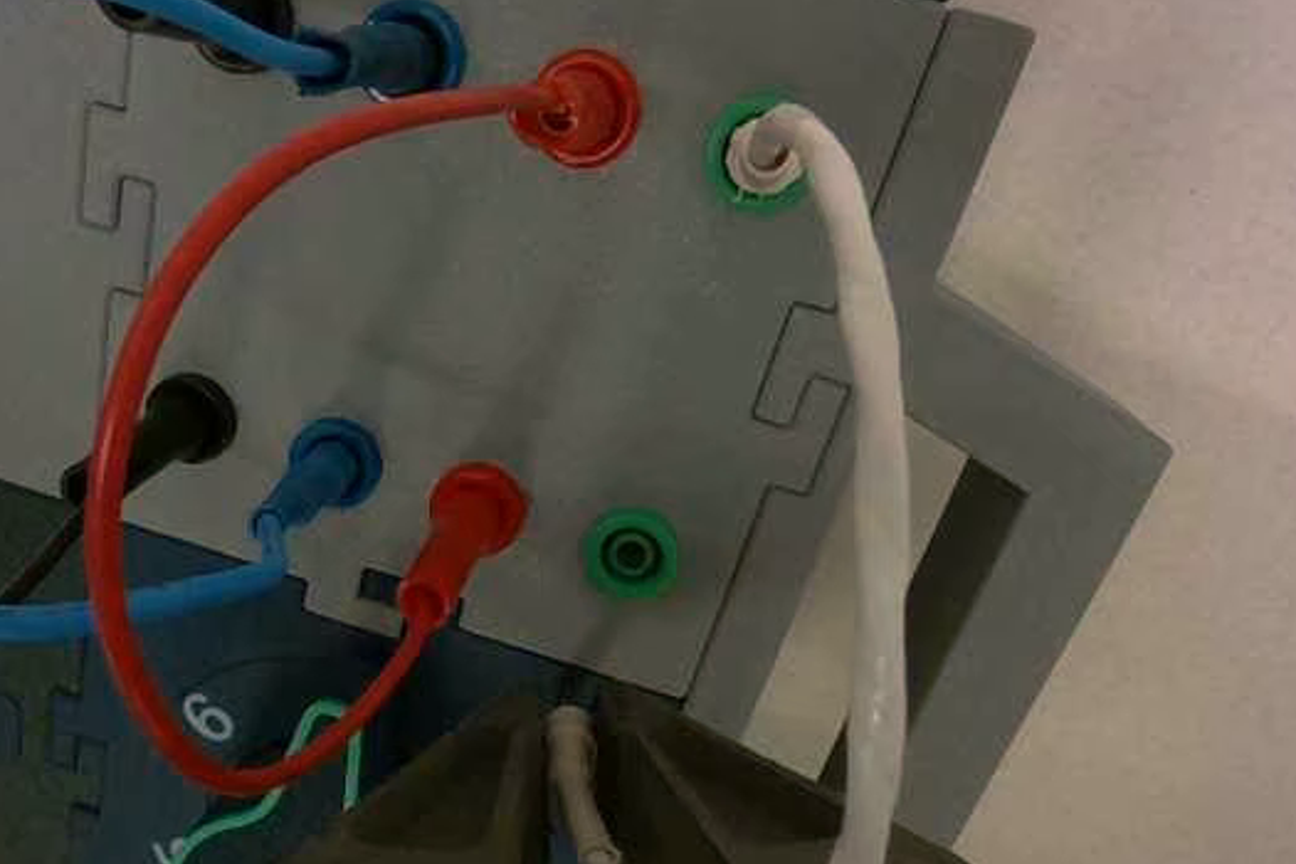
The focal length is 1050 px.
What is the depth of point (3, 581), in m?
0.18
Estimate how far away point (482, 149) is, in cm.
13.5
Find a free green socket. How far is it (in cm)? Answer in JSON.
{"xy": [628, 556], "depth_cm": 15.4}
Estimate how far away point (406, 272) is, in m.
0.14
